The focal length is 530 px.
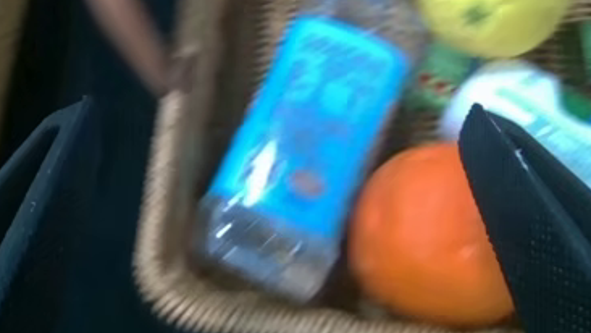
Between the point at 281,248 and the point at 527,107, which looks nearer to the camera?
the point at 281,248

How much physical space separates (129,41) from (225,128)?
3.50 inches

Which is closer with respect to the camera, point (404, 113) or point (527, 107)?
point (527, 107)

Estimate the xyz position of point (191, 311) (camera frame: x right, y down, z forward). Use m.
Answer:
(-0.037, 0.050, 0.183)

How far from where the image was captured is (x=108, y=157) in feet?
0.857

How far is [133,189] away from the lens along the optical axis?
257 millimetres

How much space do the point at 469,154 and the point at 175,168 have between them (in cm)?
11.0

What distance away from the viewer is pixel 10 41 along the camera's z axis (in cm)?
26.5

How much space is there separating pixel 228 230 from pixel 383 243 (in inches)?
2.26

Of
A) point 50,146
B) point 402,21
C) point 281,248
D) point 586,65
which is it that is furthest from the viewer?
point 586,65

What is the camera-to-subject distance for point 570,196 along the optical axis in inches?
4.11

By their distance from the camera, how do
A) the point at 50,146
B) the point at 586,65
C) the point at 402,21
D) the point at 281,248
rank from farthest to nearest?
1. the point at 586,65
2. the point at 402,21
3. the point at 281,248
4. the point at 50,146

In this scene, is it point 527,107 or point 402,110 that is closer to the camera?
point 527,107

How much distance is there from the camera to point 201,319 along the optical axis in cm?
18.2

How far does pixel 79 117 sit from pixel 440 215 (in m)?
0.126

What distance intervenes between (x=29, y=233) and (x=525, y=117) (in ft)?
0.648

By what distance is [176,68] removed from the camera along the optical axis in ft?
0.667

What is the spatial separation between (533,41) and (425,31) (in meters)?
0.043

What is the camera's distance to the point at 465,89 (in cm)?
23.6

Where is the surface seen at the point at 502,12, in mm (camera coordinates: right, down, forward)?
(80, -60, 210)

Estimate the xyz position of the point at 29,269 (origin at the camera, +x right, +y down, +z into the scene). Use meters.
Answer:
(-0.045, 0.017, 0.085)

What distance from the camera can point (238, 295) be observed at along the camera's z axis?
0.204 meters

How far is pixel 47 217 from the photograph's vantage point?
0.304 ft
